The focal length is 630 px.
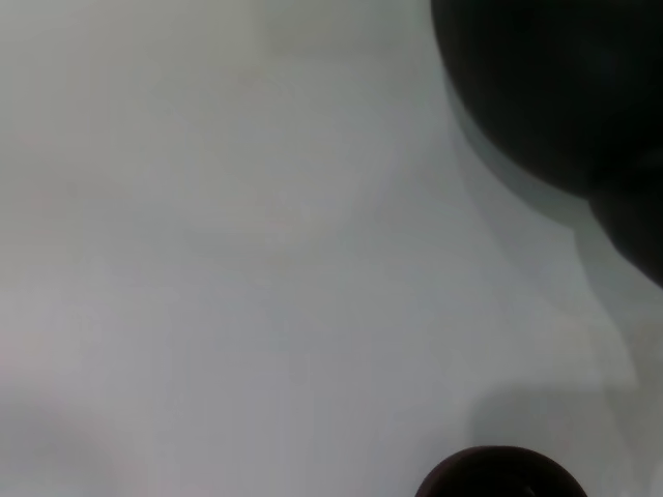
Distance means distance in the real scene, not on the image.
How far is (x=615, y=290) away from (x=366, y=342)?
0.270 ft

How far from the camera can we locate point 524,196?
0.674ft

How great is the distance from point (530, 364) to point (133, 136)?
0.468 ft

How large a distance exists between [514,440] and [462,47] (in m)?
0.116

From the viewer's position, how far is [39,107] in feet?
0.640

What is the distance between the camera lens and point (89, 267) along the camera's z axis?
0.188 metres

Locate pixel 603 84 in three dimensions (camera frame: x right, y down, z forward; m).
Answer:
(0.059, -0.037, 0.142)

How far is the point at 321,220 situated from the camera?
0.648 feet

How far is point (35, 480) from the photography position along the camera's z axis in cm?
17.7

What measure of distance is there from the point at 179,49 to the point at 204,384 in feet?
0.349

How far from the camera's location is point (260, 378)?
188mm

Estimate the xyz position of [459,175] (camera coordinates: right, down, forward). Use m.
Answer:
(0.039, -0.024, 0.205)

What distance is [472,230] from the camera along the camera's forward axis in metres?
0.202

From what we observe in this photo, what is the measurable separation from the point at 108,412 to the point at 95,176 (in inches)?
2.78

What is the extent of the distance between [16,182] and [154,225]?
4.3cm

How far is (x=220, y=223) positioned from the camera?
0.194m

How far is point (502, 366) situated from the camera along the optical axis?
0.640 feet

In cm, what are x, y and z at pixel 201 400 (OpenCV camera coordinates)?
(-4.0, 4.4, 18.5)
